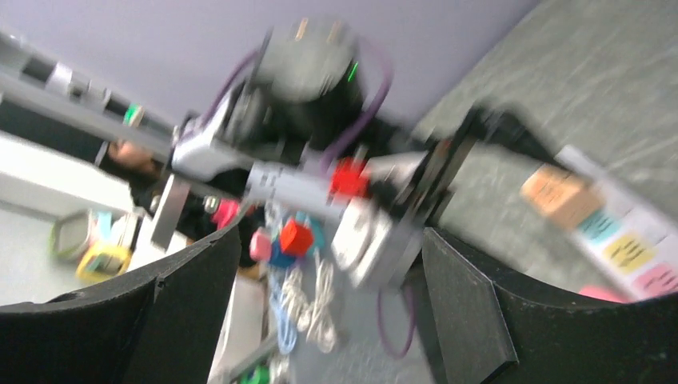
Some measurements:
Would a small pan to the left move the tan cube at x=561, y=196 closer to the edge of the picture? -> yes
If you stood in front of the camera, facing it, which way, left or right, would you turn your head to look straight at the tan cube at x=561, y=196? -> left
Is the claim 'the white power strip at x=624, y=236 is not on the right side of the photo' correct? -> no
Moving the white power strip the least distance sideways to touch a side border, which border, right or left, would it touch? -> right
